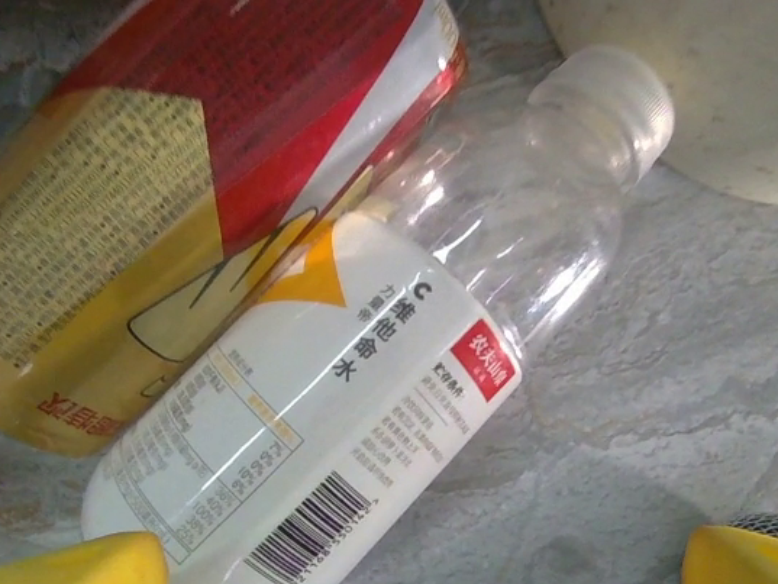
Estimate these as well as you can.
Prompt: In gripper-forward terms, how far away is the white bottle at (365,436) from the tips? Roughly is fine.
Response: Approx. 4 centimeters

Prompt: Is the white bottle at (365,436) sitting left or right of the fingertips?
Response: Left

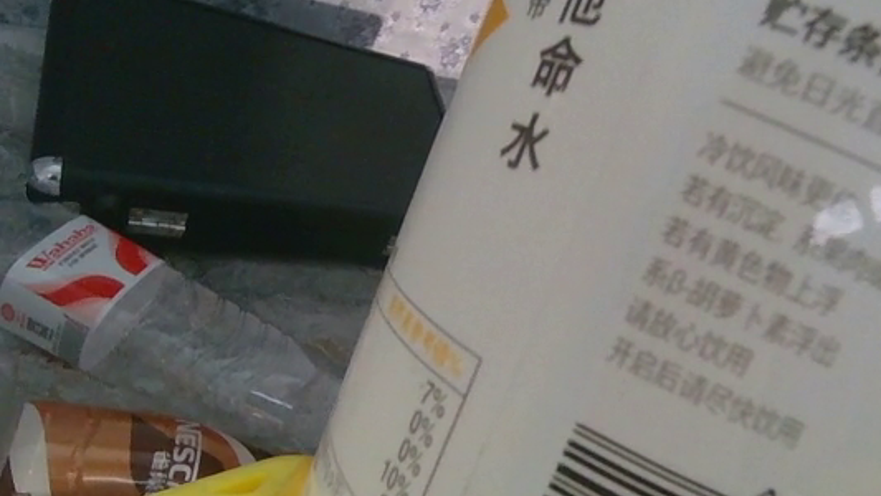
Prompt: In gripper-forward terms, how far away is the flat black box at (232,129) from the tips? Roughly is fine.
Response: Approx. 36 centimeters

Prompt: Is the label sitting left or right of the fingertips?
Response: Right

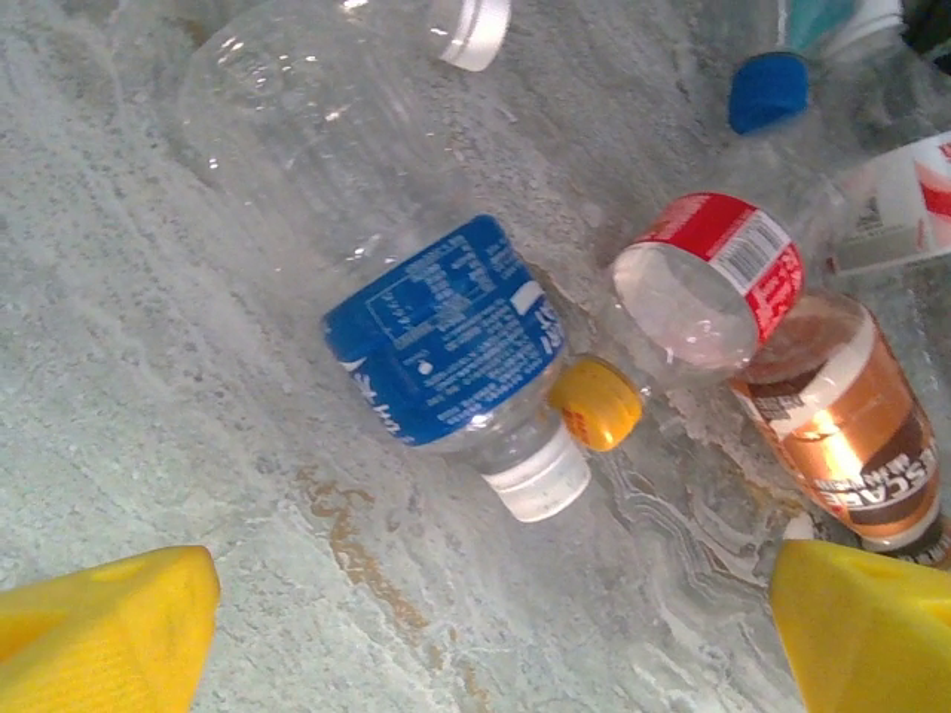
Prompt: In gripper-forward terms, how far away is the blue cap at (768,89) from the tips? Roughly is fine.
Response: Approx. 19 centimeters

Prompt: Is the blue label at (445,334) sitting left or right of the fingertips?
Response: Left

